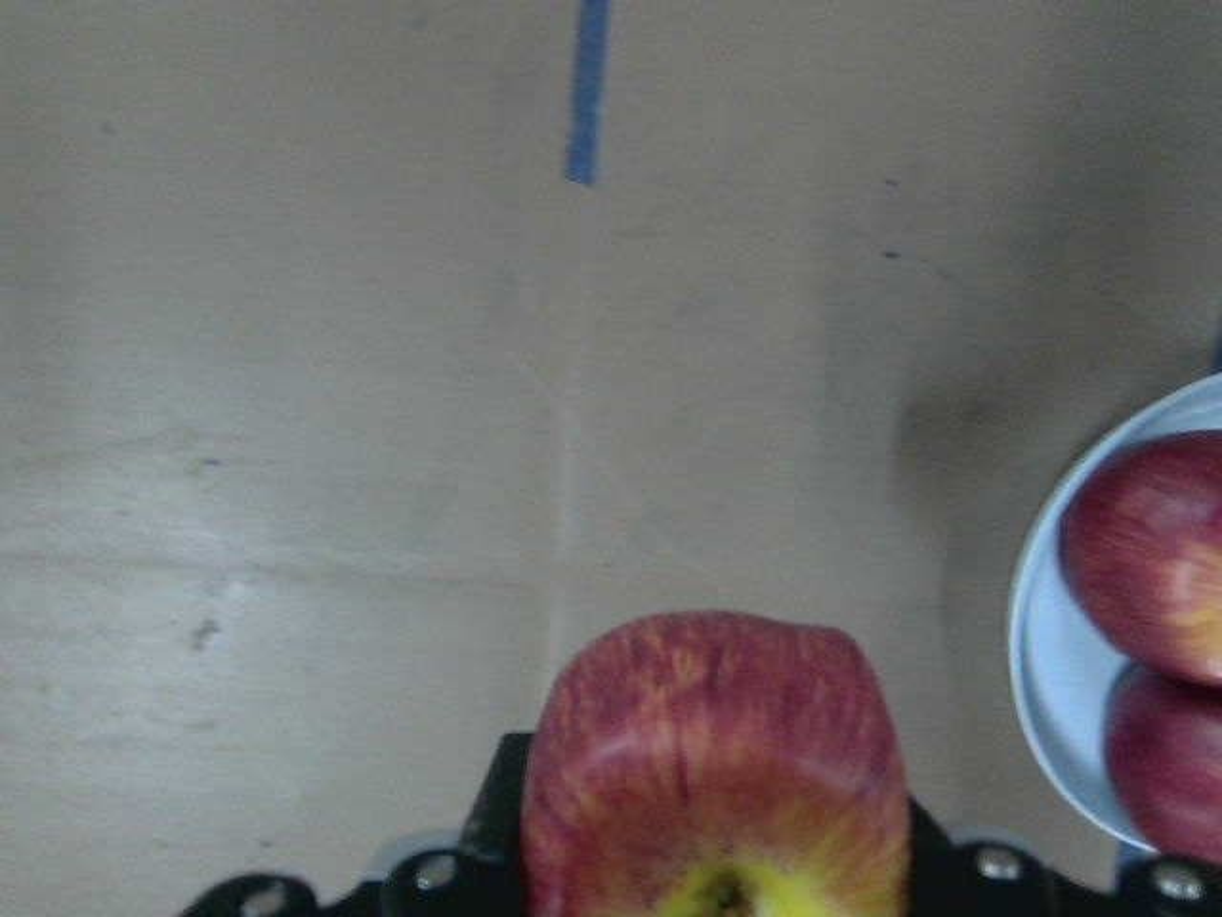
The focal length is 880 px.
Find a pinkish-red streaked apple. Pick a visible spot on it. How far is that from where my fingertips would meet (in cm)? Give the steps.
Where the fingertips would meet: at (682, 784), depth ≈ 16.0 cm
Pinkish-red streaked apple: at (715, 768), depth ≈ 11.4 cm
Ahead = object depth − fingertip depth = 11.4 − 16.0 = -4.6 cm
Right of the fingertips ≈ 0.1 cm
Down from the fingertips ≈ -1.9 cm
Total distance = √(ahead² + right² + down²) = √((-4.6)² + 0.1² + (-1.9)²) = 5.0 cm
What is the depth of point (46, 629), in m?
0.301
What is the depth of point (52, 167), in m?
0.279
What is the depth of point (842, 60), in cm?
28.9
